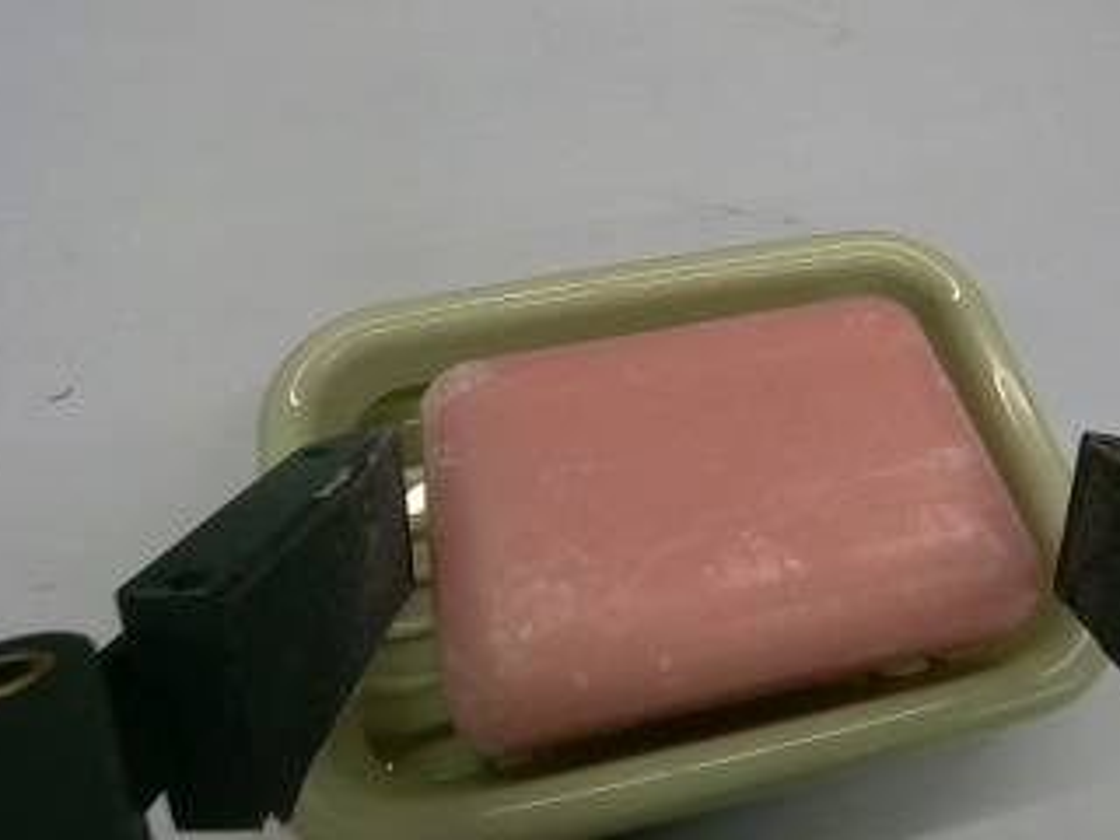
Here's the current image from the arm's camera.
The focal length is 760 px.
**Please work out how wide the pink soap is. Report lengths in cm. Answer in JSON.**
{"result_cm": 5.1}

**Whats the length of the pink soap
Report lengths in cm. Answer in JSON.**
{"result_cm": 7.5}

**Estimate the distance between the camera and the pale green soap dish. Report lengths in cm. Answer in JSON.**
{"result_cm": 9.9}

